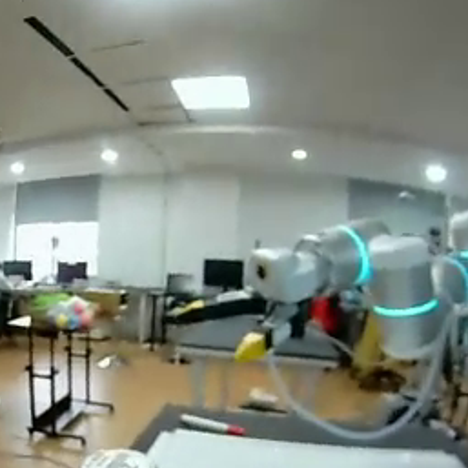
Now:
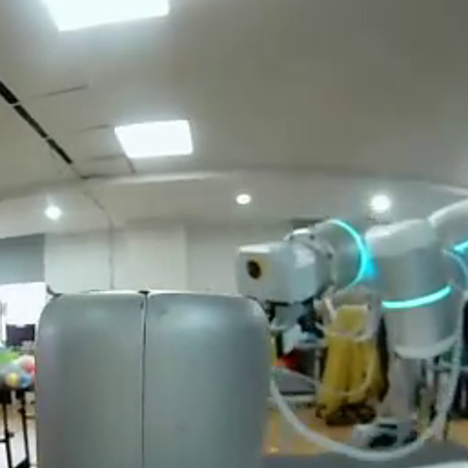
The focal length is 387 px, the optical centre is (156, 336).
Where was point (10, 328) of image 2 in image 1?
[61, 265]
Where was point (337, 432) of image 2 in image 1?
[362, 398]
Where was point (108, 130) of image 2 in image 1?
[165, 82]
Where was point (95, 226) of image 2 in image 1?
[151, 170]
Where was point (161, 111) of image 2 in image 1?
[217, 68]
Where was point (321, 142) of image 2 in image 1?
[378, 109]
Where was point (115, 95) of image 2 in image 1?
[171, 51]
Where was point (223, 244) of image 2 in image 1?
[276, 197]
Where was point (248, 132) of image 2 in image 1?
[305, 92]
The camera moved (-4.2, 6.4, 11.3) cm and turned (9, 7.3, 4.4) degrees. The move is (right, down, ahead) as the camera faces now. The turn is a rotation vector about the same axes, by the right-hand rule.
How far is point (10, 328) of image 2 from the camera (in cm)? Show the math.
Same point in image 1: (61, 265)
Lens distortion: too large to triangulate
Depth by eye ≈ 516.0 cm
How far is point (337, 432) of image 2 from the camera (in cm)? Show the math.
Same point in image 1: (362, 398)
Lens distortion: too large to triangulate
Depth by eye ≈ 308.7 cm
